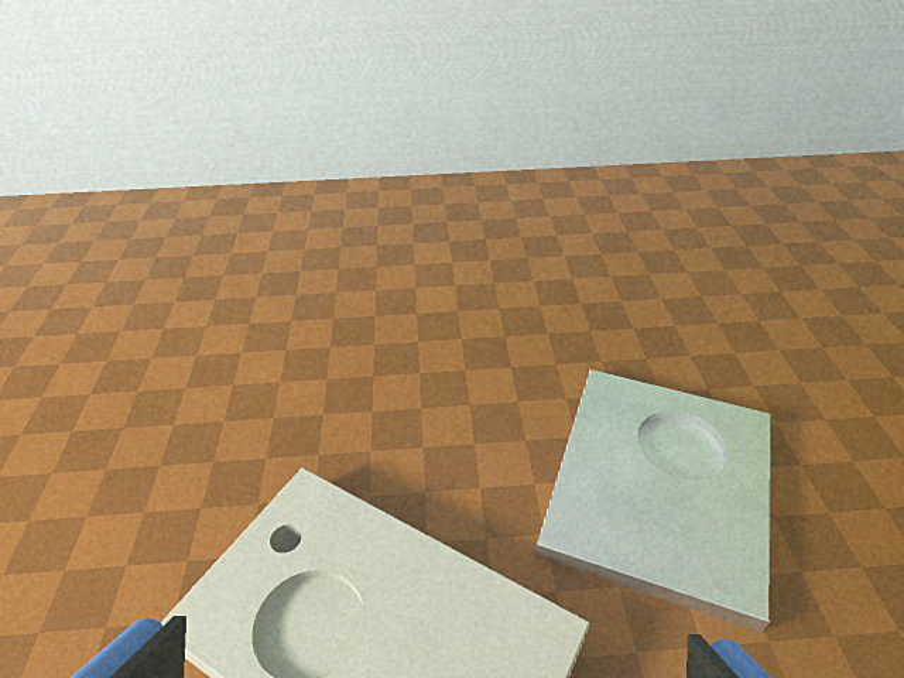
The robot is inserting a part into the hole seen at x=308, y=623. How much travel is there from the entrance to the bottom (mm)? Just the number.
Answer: 5
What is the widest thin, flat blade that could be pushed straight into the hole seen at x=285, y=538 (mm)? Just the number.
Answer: 10
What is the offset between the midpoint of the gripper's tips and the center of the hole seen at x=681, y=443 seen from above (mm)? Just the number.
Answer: 141
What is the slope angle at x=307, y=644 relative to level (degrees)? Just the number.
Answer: 0
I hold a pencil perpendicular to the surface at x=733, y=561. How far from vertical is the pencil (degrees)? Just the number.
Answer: 0
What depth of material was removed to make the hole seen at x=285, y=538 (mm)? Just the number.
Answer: 10
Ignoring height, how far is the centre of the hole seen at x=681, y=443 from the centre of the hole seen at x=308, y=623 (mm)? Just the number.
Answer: 149
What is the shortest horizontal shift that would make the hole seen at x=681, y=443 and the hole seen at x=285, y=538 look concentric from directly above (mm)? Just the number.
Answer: 150
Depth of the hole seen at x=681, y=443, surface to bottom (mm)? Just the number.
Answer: 4
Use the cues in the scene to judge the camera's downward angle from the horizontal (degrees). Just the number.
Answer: 43
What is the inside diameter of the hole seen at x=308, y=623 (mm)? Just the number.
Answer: 33
